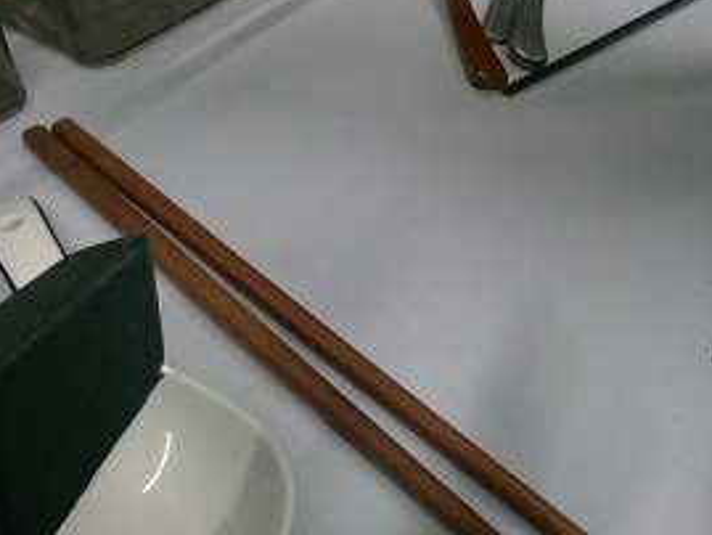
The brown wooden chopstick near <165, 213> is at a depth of 17.0 centimeters.
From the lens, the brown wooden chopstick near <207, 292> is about 15.4 centimeters away.
